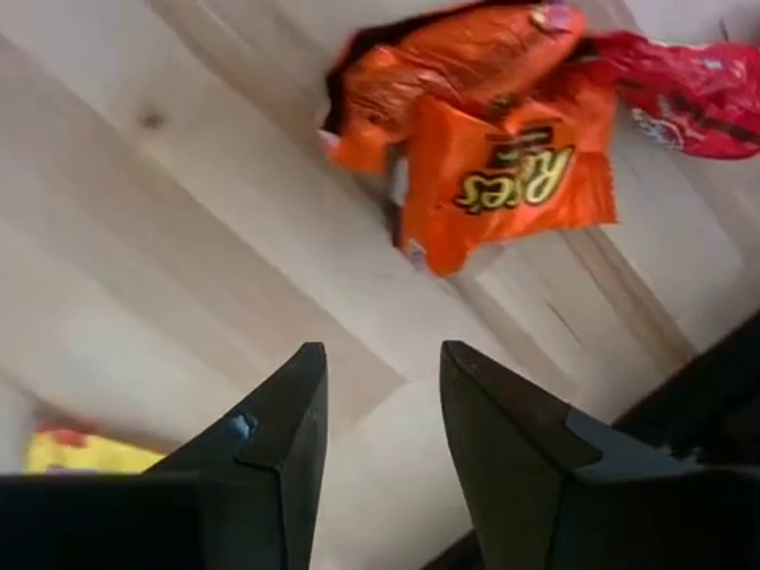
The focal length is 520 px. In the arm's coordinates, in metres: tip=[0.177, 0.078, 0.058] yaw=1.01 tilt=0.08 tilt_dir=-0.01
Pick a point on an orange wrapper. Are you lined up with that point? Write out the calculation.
Orange wrapper: pixel (510, 179)
Spot straight below the gripper: (370, 248)
Error right in the image: about 0.035 m
Error up in the image: about 0.030 m
Image right, in the arm's axes = (cos(yaw), sin(yaw)) = (cos(1.01), sin(1.01)) = (0.532, 0.847)
Image up, in the arm's axes = (-sin(yaw), cos(yaw)) = (-0.847, 0.532)
Move = error right * image right + error up * image up = 0.035 * (0.532, 0.847) + 0.030 * (-0.847, 0.532) = (-0.007, 0.046) m
Goal = tip + move = (0.177, 0.078) + (-0.007, 0.046) = (0.170, 0.124) m
Length of the move = sqrt((-0.007)^2 + 0.046^2) = 0.047 m
Lined up (within 0.02 m)? 0.047 >= 0.02, so no
